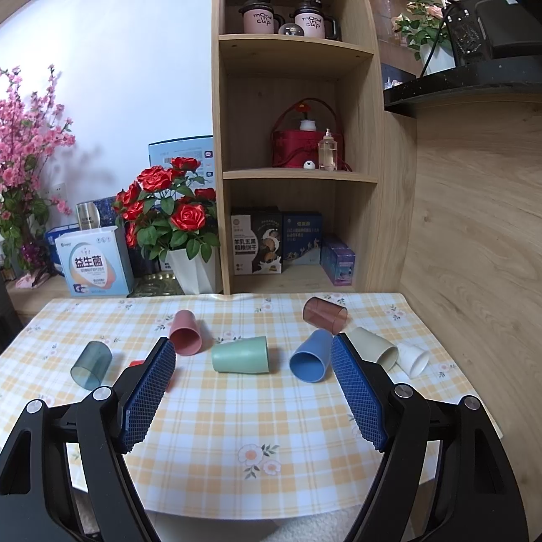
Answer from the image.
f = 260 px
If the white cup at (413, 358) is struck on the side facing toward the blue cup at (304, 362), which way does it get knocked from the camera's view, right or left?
right
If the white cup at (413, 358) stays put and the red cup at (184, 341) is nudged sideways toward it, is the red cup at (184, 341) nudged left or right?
right
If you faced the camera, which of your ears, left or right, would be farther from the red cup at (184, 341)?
left
